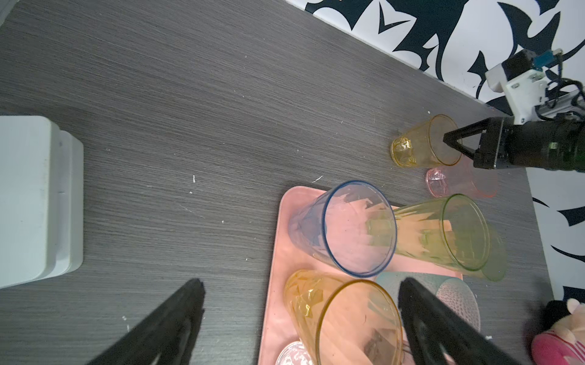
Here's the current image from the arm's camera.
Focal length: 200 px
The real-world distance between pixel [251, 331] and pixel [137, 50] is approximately 39cm.
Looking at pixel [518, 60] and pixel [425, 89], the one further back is pixel [425, 89].
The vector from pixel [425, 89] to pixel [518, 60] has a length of 25cm.
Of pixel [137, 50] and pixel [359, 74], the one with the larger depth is pixel [359, 74].
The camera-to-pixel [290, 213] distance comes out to 31cm.
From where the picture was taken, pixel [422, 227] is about 26cm away.
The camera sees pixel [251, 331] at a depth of 26cm.
